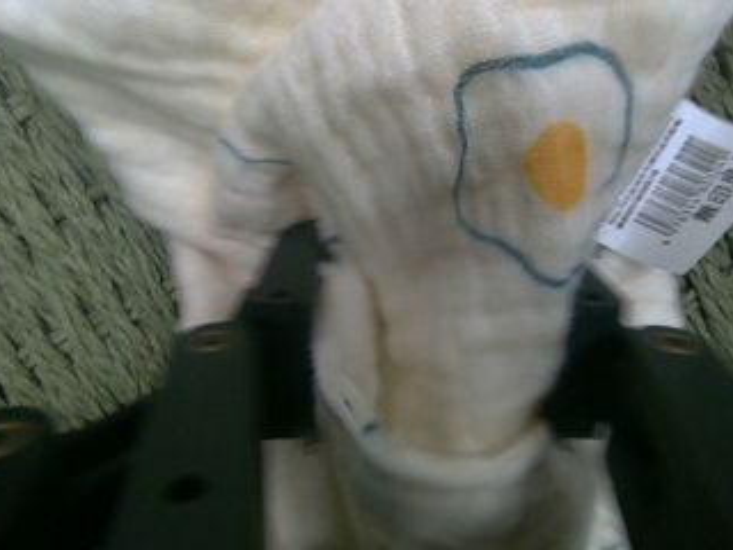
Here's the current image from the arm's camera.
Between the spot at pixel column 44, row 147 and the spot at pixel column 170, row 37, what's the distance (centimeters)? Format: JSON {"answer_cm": 4.2}
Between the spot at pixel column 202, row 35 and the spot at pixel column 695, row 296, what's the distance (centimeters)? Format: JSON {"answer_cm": 10.2}
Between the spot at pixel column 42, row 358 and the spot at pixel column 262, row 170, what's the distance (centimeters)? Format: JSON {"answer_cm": 6.9}
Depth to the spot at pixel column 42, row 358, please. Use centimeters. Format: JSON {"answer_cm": 11.4}
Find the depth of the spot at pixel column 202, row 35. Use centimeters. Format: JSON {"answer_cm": 8.6}
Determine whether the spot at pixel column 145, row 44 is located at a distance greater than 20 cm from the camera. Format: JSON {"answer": false}
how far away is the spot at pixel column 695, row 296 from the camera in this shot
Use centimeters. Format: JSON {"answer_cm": 9.3}
